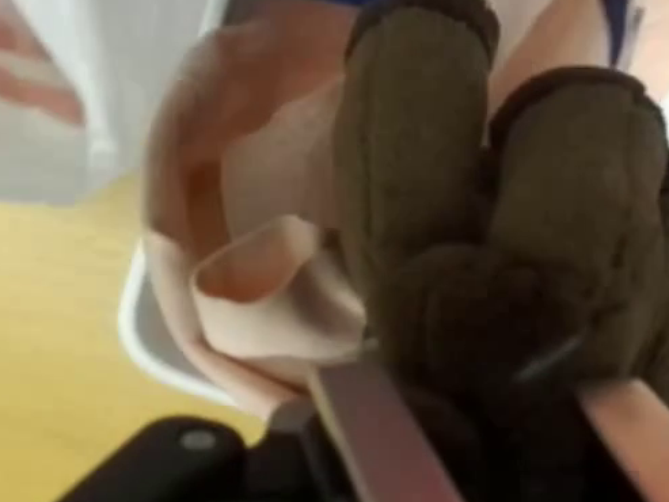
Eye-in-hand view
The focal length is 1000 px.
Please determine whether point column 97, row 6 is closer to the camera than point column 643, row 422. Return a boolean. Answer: false
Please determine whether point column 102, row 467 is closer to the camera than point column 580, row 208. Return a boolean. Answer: true
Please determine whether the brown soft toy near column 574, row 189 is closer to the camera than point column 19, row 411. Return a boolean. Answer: true
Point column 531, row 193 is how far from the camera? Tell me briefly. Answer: It's roughly 0.140 m from the lens.
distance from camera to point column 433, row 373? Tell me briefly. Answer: Roughly 0.131 m from the viewpoint.
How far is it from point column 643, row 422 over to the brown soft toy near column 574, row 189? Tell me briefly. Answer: Around 0.033 m.
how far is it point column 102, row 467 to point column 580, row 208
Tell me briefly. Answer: About 0.071 m apart.
